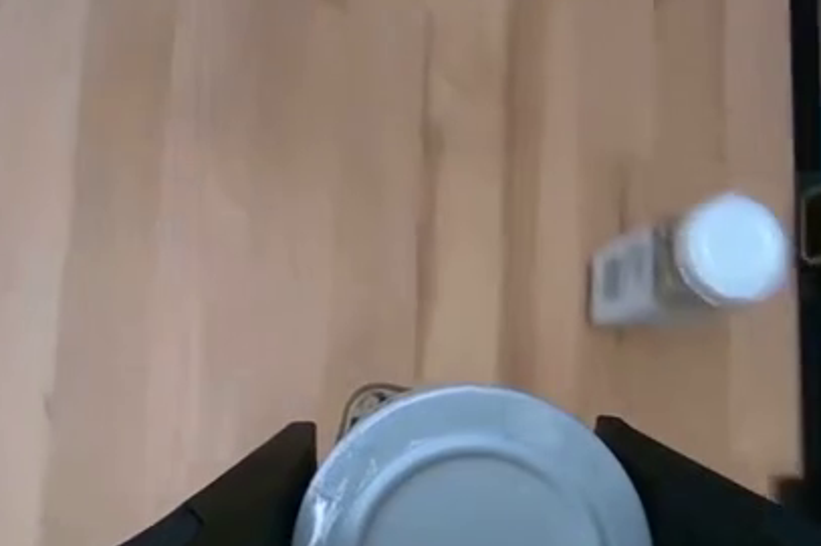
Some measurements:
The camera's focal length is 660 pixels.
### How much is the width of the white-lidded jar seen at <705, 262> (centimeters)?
About 4.3 cm, judging by the image.

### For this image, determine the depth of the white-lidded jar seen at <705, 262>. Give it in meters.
Roughly 0.267 m.

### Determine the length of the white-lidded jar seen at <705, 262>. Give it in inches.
Around 4.0 in, longest side.

